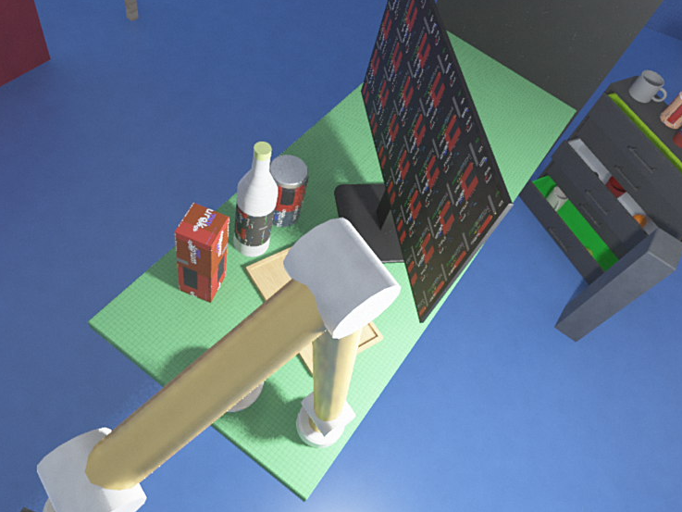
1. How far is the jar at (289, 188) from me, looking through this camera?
About 1.16 m
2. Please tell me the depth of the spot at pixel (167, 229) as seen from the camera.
About 2.16 m
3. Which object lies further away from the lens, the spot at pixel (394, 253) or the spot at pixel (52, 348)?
The spot at pixel (52, 348)
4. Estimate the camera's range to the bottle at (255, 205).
About 1.06 m
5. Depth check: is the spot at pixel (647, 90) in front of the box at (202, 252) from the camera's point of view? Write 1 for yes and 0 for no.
0
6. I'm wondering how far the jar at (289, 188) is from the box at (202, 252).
About 0.25 m
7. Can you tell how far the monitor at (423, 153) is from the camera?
About 1.03 m
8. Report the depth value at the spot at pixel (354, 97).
About 1.54 m
